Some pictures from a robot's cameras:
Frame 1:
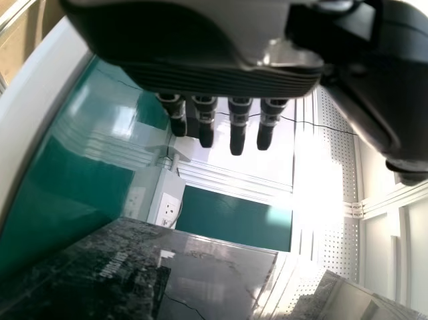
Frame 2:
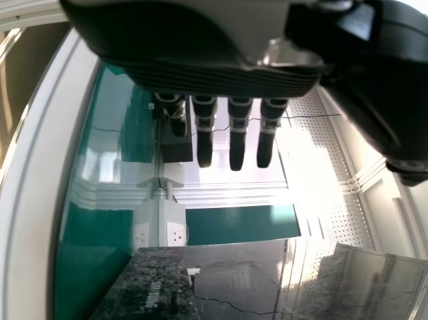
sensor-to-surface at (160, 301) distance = 15.8 centimetres.
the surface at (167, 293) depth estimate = 17.3 centimetres.
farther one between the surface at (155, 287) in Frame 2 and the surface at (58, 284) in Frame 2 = The surface at (155, 287) in Frame 2.
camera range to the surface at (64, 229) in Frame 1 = 16.4 centimetres.
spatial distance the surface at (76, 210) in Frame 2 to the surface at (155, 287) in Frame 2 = 8.7 centimetres.
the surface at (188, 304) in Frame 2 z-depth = 15.5 centimetres.
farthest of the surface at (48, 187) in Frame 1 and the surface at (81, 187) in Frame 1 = The surface at (81, 187) in Frame 1.
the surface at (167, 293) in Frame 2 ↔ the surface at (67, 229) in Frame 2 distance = 8.7 centimetres.
